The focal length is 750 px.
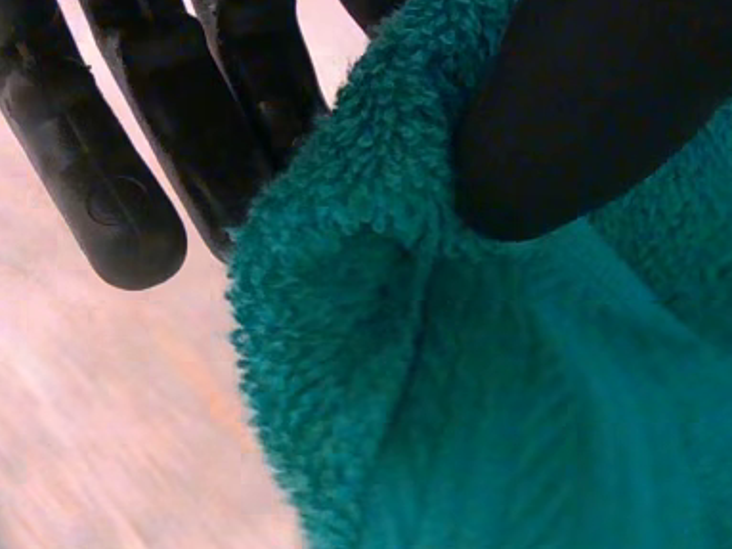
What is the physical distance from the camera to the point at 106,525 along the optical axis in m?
0.582

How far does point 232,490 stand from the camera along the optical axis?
1.876 ft

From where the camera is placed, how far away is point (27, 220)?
0.664m

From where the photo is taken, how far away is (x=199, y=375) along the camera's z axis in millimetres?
599

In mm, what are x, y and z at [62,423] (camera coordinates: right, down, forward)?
(-252, 124, 610)

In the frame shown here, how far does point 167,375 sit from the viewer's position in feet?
1.983

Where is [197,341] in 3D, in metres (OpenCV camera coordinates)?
(-0.137, 0.055, 0.607)

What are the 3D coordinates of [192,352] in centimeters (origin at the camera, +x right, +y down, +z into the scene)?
(-14.2, 6.4, 60.6)

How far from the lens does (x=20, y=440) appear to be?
0.613 m

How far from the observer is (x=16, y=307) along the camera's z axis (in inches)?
25.35

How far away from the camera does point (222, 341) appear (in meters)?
0.605

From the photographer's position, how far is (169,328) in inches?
24.18
